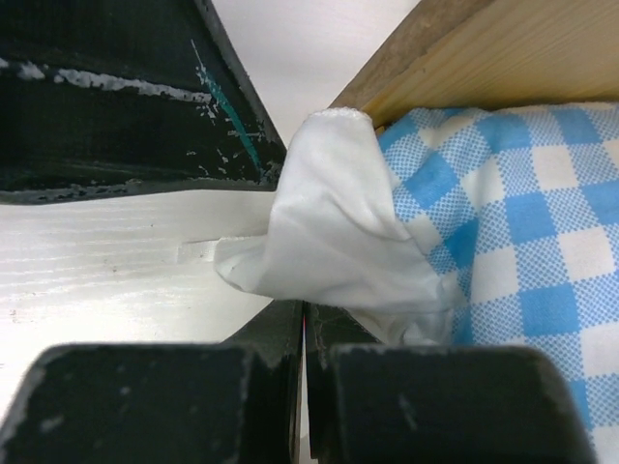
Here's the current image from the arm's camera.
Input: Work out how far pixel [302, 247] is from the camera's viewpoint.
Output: Around 87 millimetres.
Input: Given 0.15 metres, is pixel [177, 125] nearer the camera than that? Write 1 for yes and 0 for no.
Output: 1
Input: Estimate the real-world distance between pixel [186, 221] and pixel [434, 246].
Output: Around 132 millimetres, point to point.
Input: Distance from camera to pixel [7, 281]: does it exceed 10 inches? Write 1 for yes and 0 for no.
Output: 0
